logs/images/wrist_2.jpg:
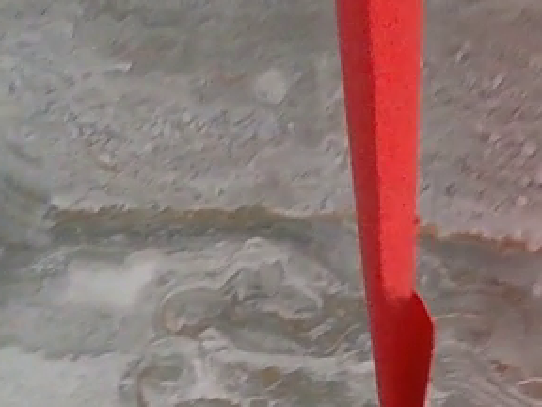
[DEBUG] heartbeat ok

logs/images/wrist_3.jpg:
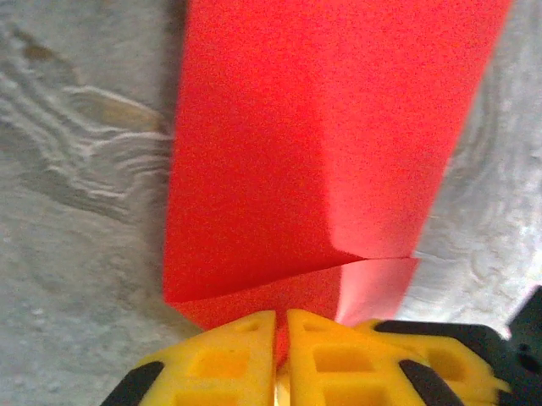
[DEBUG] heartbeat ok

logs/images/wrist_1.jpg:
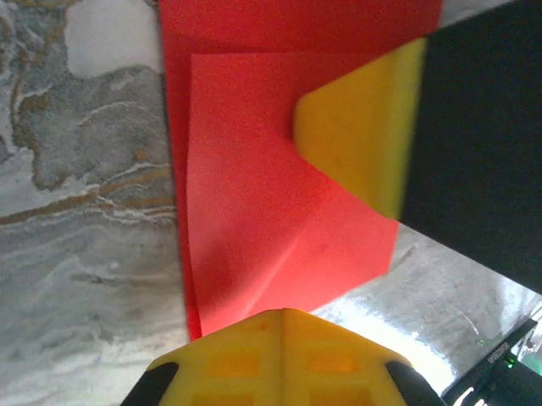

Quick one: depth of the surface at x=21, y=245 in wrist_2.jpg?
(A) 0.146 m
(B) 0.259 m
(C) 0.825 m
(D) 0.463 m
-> (B)
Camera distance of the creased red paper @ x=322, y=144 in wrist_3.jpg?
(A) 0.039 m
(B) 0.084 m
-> (B)
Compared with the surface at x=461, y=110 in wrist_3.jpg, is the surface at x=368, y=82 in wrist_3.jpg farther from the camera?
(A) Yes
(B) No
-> (B)
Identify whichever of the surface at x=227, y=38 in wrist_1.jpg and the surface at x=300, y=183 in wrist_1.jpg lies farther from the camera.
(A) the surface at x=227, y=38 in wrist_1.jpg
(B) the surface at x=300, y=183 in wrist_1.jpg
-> (B)
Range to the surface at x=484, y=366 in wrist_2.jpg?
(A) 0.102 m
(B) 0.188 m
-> (B)
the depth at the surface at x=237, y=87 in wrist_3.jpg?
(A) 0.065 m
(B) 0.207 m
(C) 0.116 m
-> (A)
